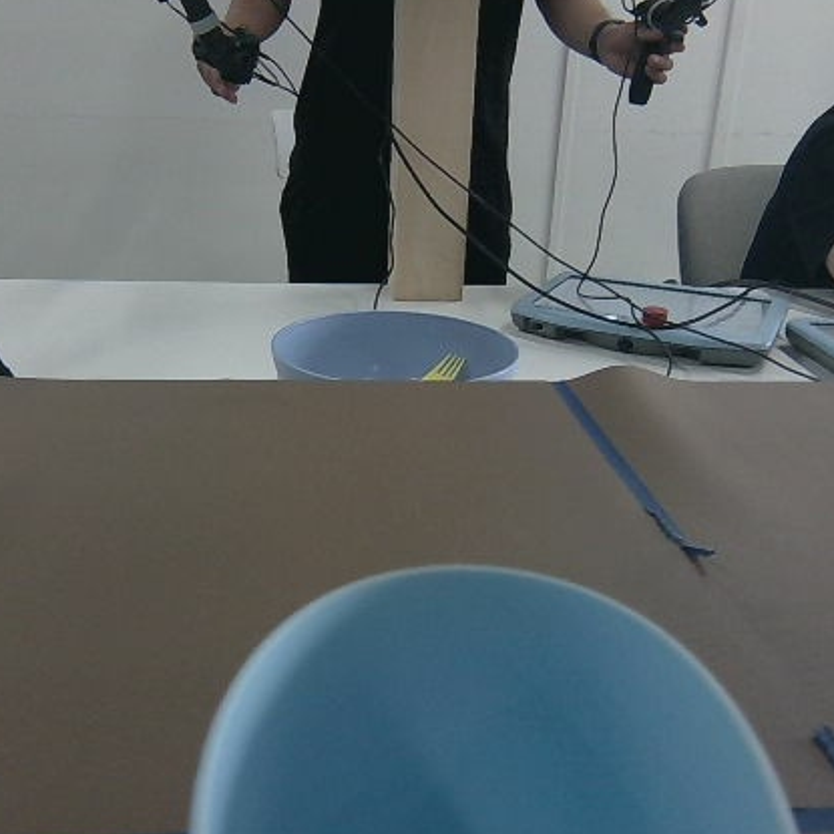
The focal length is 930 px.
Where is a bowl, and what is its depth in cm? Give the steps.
Pixel: (352, 346)
Opposite edges: (272, 346), (515, 346)
Apparent span = 515 - 272 = 243 px
Real span ~ 19.6 cm
Distance = focal length * real span / apparent span = 930 * 19.6 / 243 = 75.0 cm
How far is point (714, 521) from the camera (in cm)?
47.0
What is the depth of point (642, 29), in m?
1.273
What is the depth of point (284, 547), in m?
0.430
